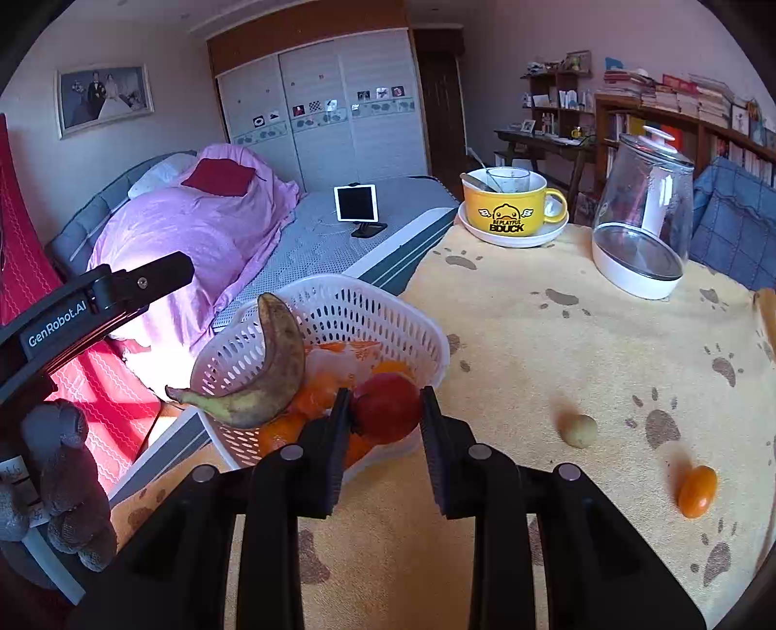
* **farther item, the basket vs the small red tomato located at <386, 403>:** the basket
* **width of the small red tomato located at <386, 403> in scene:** 2.6 centimeters
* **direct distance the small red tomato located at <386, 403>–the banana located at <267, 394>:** 10.5 centimeters
